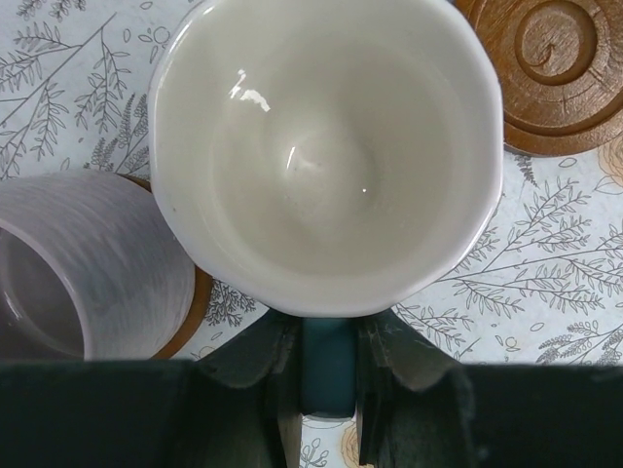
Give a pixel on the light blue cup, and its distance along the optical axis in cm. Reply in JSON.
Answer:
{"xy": [326, 146], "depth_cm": 11.6}

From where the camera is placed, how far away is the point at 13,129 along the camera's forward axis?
23.1 centimetres

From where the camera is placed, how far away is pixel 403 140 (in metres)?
0.10

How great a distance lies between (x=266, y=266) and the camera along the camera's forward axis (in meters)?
0.10

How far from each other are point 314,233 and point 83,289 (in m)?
0.08

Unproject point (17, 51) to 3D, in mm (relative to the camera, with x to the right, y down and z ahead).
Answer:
(-151, -94, 226)

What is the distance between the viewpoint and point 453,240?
0.304 ft

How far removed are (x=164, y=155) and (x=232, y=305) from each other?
0.489ft

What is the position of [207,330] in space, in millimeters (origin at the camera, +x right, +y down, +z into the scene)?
(-57, 53, 235)

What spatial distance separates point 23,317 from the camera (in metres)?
0.22

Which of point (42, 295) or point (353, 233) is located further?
point (42, 295)

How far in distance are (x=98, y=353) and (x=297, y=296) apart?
0.270ft

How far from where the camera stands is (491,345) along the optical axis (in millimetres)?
224

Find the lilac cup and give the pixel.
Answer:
[34,262]

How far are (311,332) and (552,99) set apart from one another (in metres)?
0.18

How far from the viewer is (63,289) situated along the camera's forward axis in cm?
22.6

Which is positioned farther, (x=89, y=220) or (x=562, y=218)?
(x=562, y=218)

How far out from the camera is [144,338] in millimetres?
174

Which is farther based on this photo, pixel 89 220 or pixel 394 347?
pixel 89 220
